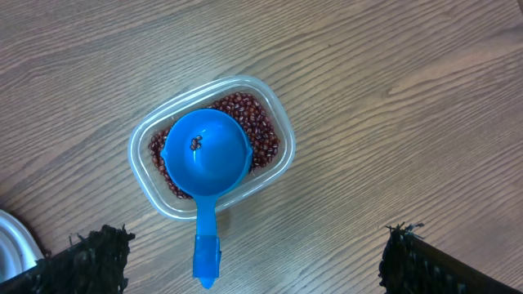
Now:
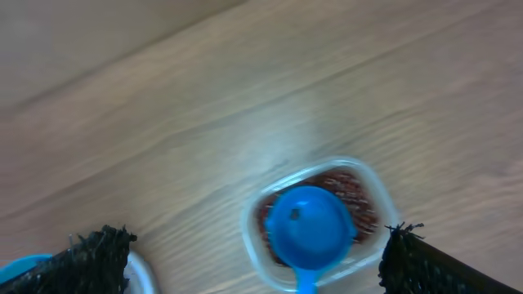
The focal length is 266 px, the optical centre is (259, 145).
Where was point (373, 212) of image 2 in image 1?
[273, 134]
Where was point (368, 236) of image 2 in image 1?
[268, 158]
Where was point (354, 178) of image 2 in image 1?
[254, 100]
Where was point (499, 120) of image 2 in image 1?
[387, 45]
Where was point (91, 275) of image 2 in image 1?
on the gripper
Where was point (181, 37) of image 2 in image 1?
out of view
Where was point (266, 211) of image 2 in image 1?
[163, 142]
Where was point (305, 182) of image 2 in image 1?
[204, 106]
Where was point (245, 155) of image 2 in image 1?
[136, 83]
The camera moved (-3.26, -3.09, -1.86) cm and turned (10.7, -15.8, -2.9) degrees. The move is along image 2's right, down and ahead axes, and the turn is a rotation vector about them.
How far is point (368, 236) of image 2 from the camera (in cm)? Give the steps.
Same point in image 1: (268, 158)
Lens distortion: small
Corrected for the turn = (268, 158) rotated by (-10.7, 15.8, 2.9) degrees = (344, 214)
Parallax in x = 344 − 368 = -24 px
Pixels from centre = 344 − 259 = 85 px
Depth = (focal length × move right − pixels from centre × move ahead) / parallax = (266 × (-3.26) − 85 × (-1.86)) / (-24) = (-867.16 − (-158.1)) / (-24) = -709.06 / (-24) = 29.5 cm
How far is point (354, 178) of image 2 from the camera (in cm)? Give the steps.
Same point in image 1: (254, 100)
Lens distortion: small
Corrected for the turn = (254, 100) rotated by (-10.7, 15.8, 2.9) degrees = (330, 151)
Parallax in y = 151 − 178 = -27 px
Pixels from centre = 151 − 145 = 6 px
Depth = (focal length × move down − pixels from centre × move ahead) / parallax = (266 × (-3.09) − 6 × (-1.86)) / (-27) = (-821.94 − (-11.16)) / (-27) = -810.78 / (-27) = 30.0 cm
